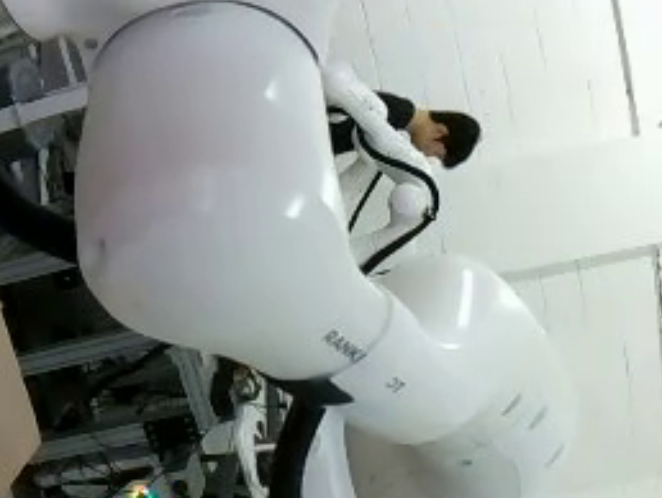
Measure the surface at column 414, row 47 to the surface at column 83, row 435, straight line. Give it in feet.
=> 8.0 feet
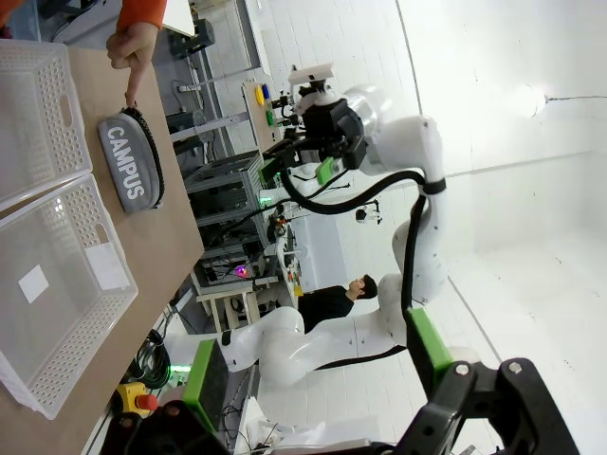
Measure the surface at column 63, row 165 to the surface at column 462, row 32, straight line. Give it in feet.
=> 14.4 feet
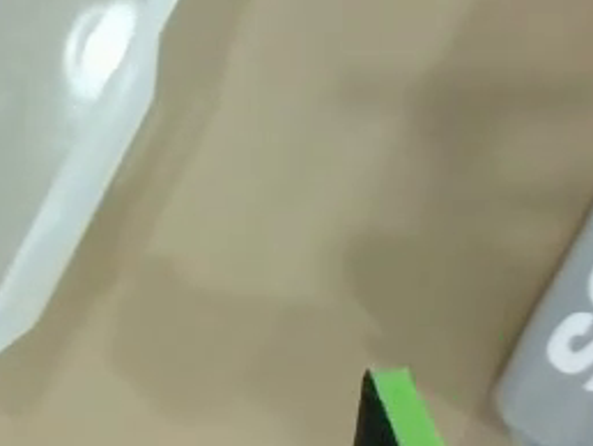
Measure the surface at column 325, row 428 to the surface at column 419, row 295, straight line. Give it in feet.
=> 0.2 feet
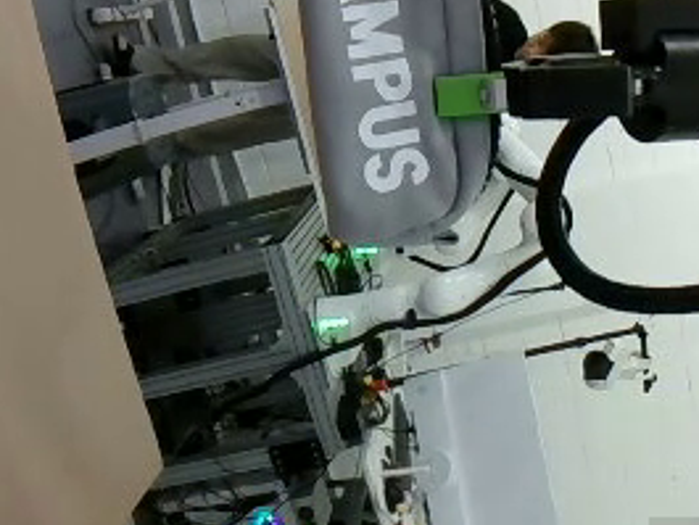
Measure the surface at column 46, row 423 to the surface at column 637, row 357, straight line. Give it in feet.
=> 11.7 feet
